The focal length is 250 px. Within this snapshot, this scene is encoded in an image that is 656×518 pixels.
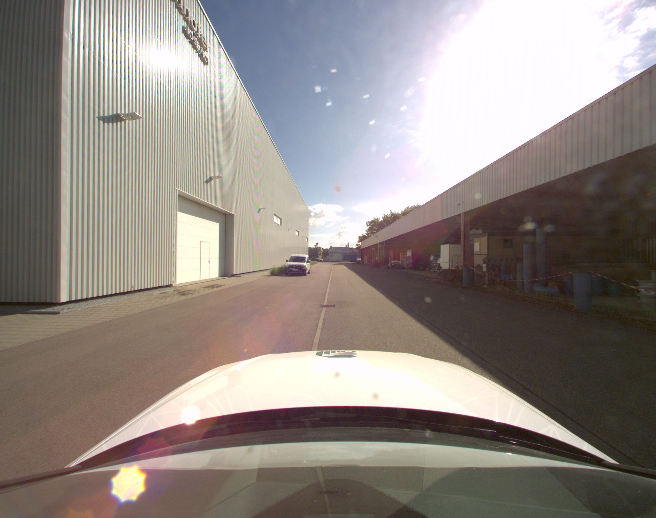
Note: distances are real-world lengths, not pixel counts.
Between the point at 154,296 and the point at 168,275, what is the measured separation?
230 cm

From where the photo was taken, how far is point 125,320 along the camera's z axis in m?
5.51

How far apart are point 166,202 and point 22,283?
199 inches

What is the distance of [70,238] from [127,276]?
85.1 inches

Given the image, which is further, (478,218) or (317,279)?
(478,218)

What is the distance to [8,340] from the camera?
4085 millimetres

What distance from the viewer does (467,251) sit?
1374 centimetres

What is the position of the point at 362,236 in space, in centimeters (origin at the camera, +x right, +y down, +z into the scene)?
(938, -667, 7740)

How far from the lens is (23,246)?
6515 mm

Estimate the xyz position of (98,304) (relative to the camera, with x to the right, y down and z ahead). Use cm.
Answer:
(-660, 130, 692)

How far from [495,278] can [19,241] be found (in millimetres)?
17340

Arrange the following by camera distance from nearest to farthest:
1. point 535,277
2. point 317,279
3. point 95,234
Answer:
point 95,234, point 535,277, point 317,279

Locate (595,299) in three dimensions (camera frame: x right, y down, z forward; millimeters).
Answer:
(8513, 1326, 7945)

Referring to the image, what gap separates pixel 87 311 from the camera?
6211mm

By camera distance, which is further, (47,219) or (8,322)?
(47,219)

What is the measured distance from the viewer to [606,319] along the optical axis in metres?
5.59

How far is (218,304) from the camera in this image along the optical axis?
771 centimetres

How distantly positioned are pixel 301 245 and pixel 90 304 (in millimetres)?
45382

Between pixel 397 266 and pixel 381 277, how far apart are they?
1184 centimetres

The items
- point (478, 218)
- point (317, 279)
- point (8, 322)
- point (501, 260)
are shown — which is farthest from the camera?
point (478, 218)

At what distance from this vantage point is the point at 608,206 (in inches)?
537

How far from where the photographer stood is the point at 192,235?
13.4 meters
